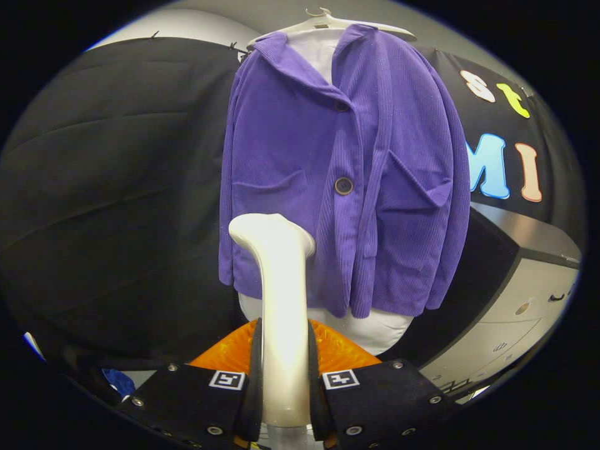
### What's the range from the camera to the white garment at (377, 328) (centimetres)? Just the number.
25.1

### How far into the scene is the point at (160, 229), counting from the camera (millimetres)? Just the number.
668

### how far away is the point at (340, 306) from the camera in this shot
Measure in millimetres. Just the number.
221

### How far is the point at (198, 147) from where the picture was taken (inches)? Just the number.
28.8

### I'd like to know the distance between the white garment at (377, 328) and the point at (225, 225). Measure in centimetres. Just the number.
31.0

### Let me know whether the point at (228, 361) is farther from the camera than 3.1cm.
Yes.

